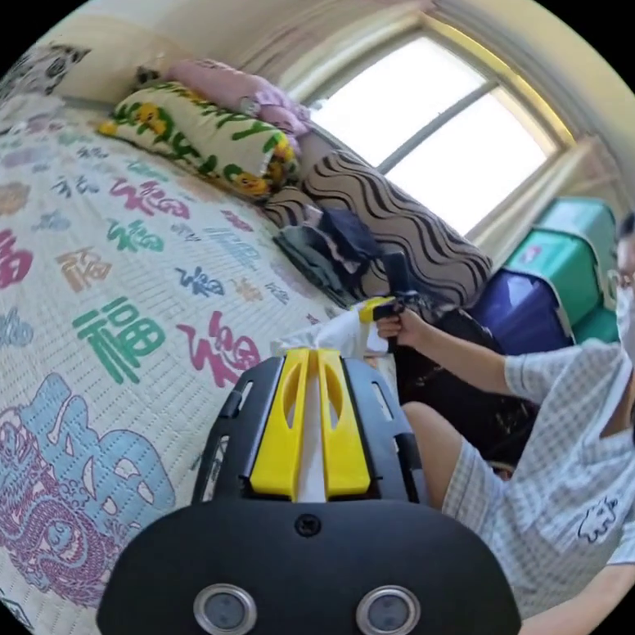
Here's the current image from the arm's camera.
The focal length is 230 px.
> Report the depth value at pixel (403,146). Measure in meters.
1.51
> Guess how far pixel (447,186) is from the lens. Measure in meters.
1.56
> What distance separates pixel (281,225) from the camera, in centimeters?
127
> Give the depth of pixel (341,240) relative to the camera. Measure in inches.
38
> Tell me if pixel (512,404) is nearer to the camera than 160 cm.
Yes.
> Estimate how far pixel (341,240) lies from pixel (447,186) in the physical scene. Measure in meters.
1.36
